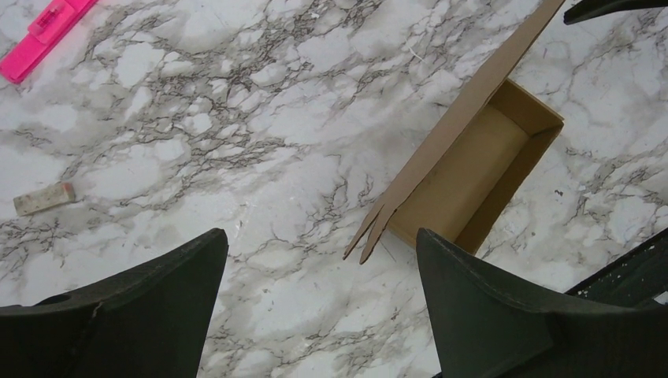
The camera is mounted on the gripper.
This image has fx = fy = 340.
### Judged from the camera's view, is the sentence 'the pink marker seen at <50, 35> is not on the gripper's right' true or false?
true

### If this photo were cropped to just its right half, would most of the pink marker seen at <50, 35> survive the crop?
no

